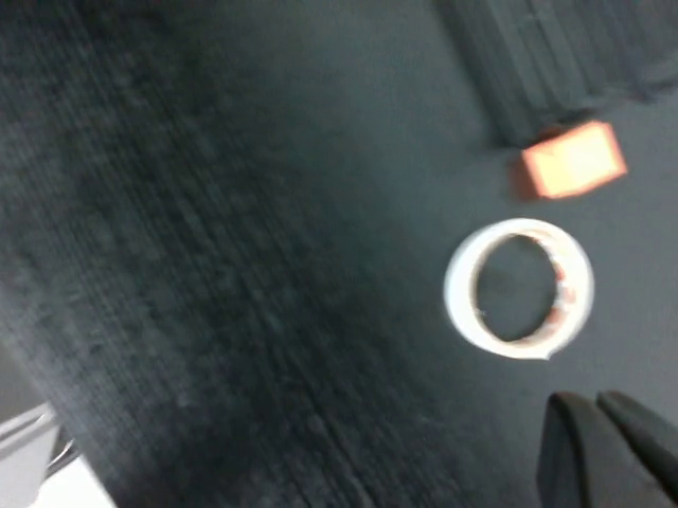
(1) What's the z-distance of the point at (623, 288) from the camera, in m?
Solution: approx. 0.490 meters
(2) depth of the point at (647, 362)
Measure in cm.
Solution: approx. 49.6 centimeters
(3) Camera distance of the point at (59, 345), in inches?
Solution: approx. 15.5 inches
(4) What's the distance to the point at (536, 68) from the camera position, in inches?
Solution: approx. 17.5 inches
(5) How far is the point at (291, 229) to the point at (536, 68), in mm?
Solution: approx. 202 millimeters
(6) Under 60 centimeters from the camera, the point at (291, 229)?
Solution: yep
